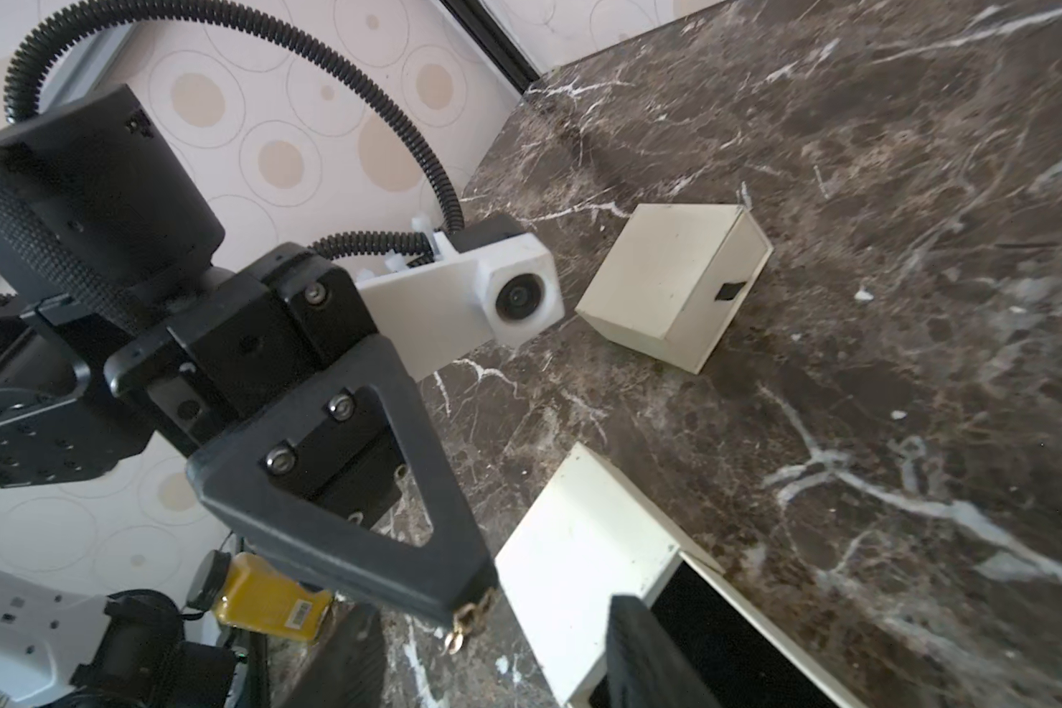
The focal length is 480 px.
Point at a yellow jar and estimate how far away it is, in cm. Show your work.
Position in the image: (255, 599)
Edges: (197, 571), (320, 624)
Apparent size = √((320 - 197)² + (624 - 571)²) = 134 px
True size ≈ 11.0 cm
Depth = focal length · true size / apparent size = 480 · 11.0 / 134 = 39.4 cm
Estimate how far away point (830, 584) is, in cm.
18.0
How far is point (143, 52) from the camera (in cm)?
57.0
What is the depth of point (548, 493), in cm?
25.5
